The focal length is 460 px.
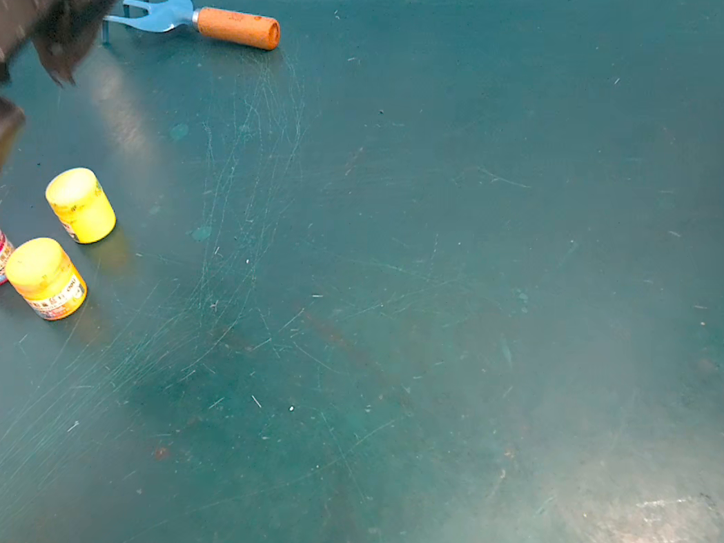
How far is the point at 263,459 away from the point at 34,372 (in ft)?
0.452

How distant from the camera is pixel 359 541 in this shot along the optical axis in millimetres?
178

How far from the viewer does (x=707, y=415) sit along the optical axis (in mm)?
219

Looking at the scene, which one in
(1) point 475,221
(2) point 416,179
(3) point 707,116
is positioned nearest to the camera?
(1) point 475,221

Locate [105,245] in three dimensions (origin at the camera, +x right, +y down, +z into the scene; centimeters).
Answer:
(-16.6, -1.6, 27.7)

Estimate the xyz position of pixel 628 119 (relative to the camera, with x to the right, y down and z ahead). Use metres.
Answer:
(0.161, -0.086, 0.345)

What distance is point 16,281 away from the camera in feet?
0.725

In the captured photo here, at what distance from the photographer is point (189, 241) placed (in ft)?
0.916

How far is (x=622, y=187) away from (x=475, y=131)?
9.0 centimetres

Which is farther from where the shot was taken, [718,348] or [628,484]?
[718,348]

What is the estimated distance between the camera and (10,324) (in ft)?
0.781

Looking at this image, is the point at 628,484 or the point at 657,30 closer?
the point at 628,484

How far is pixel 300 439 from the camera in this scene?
0.664ft

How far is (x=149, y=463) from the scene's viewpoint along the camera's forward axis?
0.629ft

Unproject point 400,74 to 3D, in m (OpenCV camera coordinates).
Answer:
(0.024, -0.139, 0.388)

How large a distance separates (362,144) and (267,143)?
0.220 ft

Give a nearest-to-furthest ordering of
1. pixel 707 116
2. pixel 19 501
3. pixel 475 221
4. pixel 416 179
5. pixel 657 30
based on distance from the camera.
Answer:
pixel 19 501 < pixel 475 221 < pixel 416 179 < pixel 707 116 < pixel 657 30

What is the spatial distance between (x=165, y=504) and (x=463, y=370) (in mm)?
147

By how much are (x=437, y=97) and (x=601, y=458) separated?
25.0 cm

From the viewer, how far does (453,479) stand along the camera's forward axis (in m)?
0.195

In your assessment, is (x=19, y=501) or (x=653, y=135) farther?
(x=653, y=135)

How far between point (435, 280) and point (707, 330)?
0.391 ft

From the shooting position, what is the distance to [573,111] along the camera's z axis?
351mm
